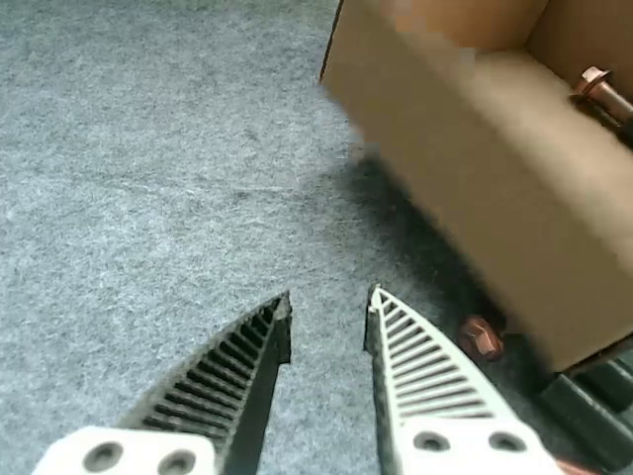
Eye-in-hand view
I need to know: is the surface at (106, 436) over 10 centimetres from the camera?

no

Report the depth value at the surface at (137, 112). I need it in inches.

Looks like 9.8 inches.

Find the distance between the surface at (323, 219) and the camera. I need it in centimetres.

It's roughly 21.3 centimetres from the lens.

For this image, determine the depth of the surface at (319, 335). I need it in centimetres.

Depth: 18.5 centimetres.

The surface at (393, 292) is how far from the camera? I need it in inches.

Around 7.6 inches.

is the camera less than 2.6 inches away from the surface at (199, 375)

no

